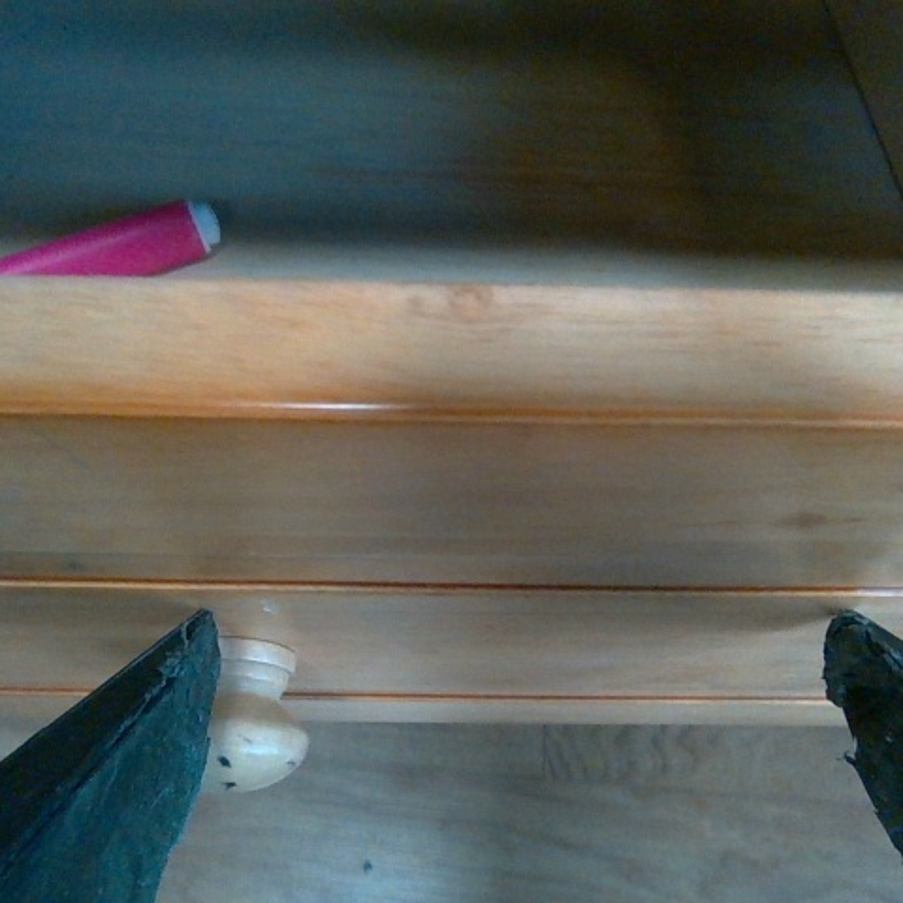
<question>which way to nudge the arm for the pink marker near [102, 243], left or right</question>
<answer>left</answer>
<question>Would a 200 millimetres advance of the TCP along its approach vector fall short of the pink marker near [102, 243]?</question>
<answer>no</answer>
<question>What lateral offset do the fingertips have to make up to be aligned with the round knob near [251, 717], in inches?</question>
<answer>left by 1.4 inches</answer>
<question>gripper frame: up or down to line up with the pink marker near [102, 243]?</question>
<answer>up</answer>
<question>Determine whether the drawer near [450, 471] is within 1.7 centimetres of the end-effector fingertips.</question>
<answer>no</answer>
